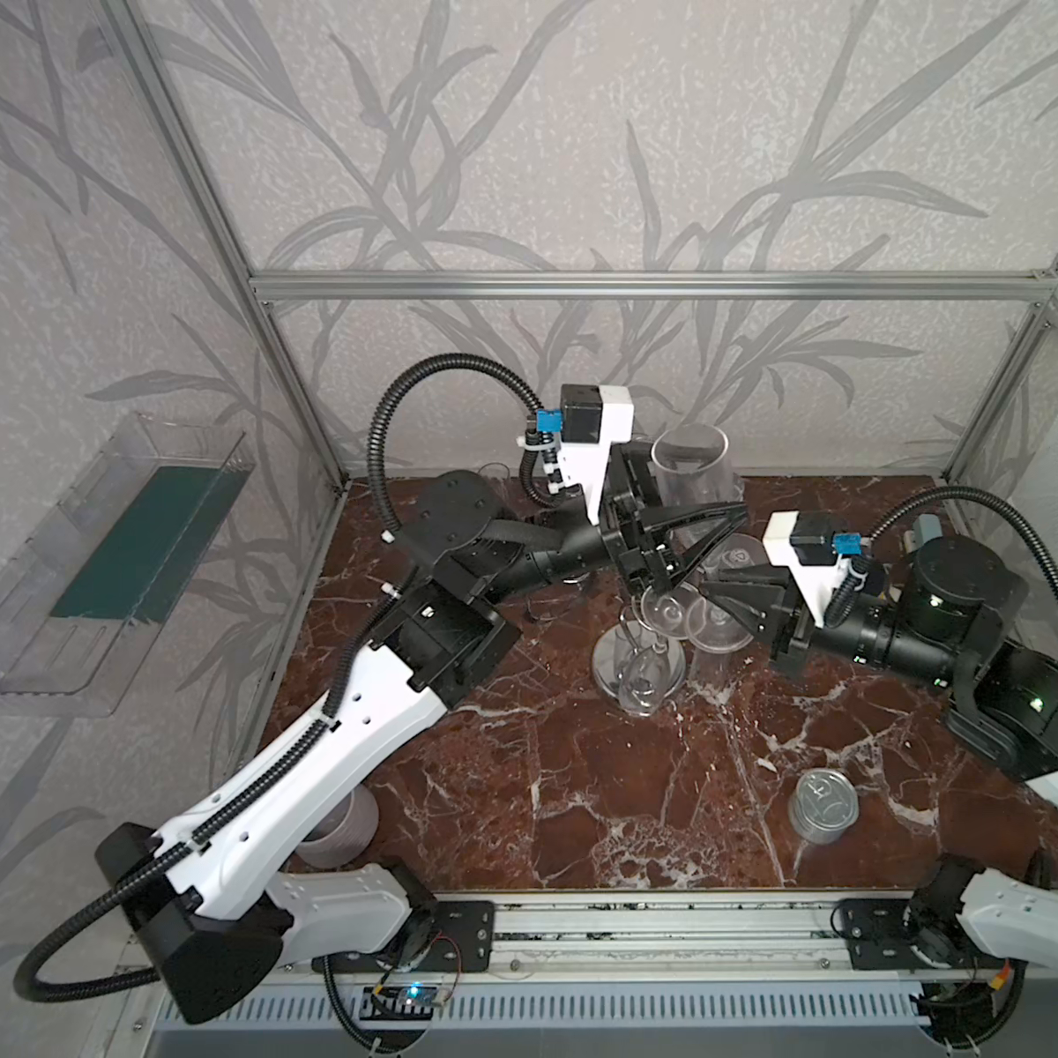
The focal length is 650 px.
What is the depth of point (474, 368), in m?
0.417
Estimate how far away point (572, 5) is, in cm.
73.5
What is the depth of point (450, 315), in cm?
102.7
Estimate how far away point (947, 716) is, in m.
0.470
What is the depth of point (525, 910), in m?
0.784
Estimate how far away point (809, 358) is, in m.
1.091
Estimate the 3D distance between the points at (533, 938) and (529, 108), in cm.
100.7
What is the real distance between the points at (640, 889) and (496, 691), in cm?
33.1
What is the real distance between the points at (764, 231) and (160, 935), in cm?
98.5
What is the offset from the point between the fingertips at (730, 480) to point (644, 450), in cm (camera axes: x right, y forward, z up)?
-6.3, 1.8, 2.5
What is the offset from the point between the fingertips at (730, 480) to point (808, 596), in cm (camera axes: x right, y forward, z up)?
6.0, 0.5, -8.6
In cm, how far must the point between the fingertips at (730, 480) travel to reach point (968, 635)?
19.4
